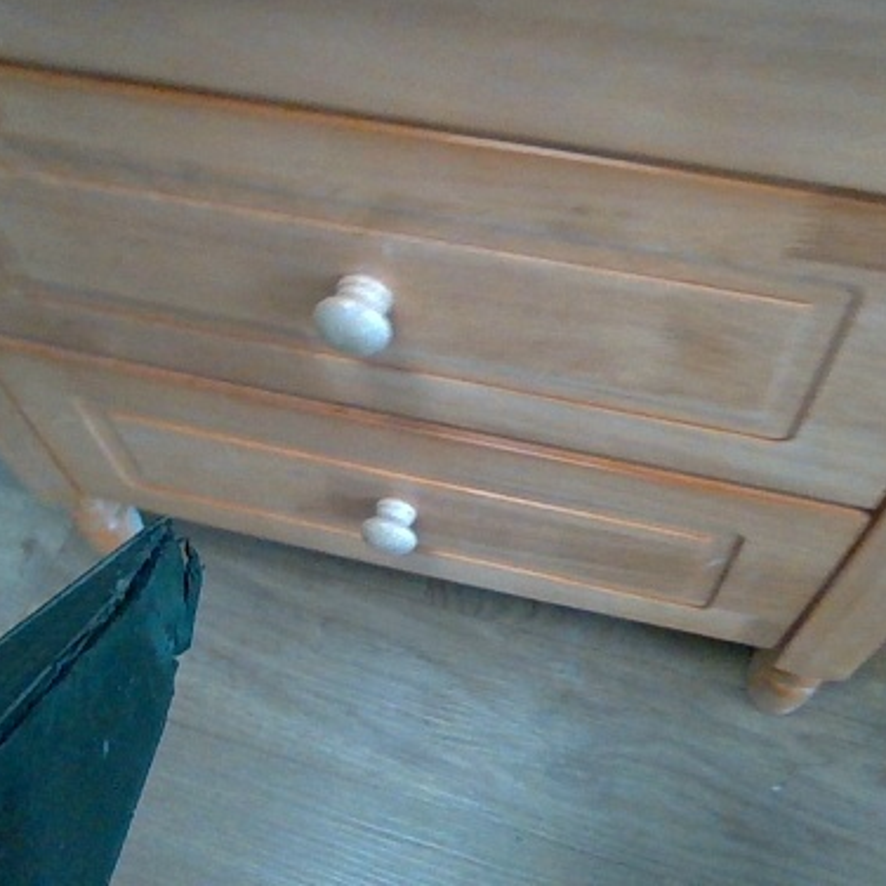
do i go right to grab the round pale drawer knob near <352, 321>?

no

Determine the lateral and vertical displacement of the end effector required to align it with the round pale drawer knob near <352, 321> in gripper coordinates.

You'd move 1.9 inches to the left and 2.8 inches down.

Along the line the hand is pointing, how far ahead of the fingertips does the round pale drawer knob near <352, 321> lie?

Close to 6.9 inches.

